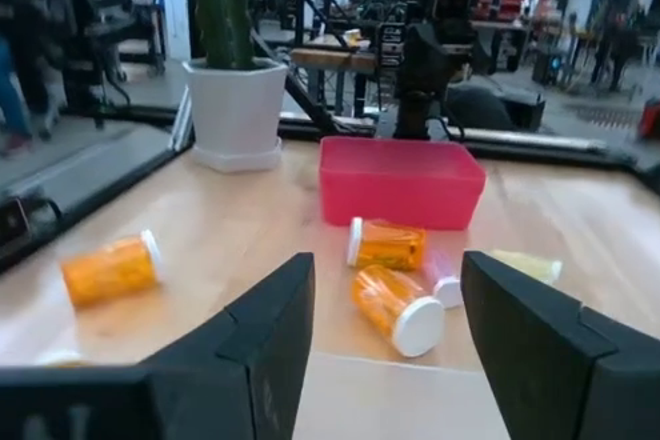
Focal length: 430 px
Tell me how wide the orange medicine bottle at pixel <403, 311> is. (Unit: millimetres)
44
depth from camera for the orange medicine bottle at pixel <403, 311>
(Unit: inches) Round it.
12
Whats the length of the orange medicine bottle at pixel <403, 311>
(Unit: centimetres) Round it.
8
